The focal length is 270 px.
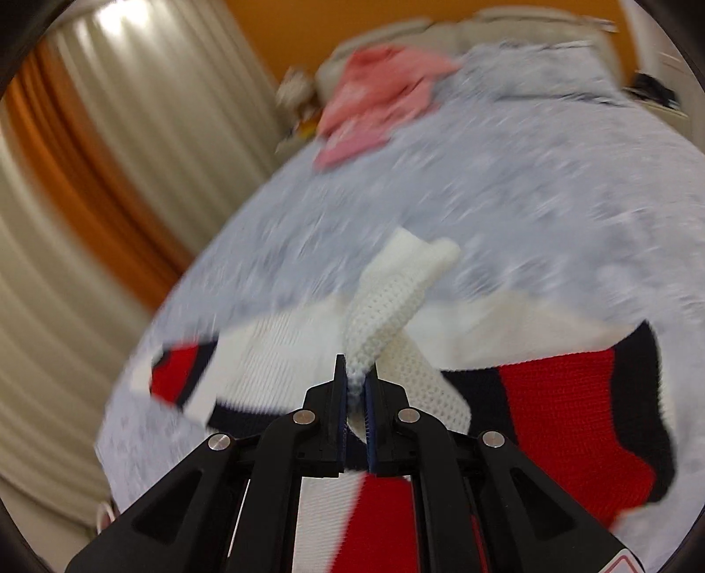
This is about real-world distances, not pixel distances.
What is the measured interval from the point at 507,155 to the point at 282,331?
1.748 feet

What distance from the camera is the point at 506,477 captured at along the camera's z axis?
1.89 inches

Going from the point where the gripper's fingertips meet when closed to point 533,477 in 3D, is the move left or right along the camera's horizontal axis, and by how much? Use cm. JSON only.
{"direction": "right", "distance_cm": 4.4}

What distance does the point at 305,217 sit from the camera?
575 mm

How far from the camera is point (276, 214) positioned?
671mm

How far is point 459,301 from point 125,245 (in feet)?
4.448

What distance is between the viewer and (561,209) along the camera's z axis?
0.967 ft

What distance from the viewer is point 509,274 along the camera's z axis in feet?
0.895

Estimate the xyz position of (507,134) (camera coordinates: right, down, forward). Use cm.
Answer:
(37.2, -39.3, 49.9)

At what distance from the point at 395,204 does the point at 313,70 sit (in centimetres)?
176.7

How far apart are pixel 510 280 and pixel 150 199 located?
148.3cm

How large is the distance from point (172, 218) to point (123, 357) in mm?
743

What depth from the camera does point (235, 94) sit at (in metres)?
1.360

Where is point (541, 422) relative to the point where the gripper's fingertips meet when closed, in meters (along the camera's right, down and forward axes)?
(0.134, 0.054, 0.018)

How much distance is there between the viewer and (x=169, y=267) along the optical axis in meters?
1.145

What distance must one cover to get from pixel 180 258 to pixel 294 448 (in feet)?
4.775

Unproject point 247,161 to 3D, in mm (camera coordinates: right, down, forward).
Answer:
(-694, -884, 1535)

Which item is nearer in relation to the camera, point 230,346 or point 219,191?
point 230,346

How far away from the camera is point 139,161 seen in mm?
923

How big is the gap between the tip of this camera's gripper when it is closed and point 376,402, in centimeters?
4.6

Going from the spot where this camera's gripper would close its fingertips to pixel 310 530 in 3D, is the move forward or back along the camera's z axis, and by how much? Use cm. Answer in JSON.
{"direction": "forward", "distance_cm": 4.4}

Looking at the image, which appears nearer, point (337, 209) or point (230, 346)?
point (230, 346)

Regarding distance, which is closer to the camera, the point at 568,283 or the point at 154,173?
the point at 568,283

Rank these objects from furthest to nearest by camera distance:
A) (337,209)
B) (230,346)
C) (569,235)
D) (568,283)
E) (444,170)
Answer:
(337,209)
(444,170)
(230,346)
(569,235)
(568,283)

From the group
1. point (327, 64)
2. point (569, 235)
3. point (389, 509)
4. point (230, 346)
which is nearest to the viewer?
point (389, 509)

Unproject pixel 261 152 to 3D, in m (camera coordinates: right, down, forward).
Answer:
(-0.640, -1.000, 1.626)

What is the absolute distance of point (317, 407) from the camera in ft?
0.277
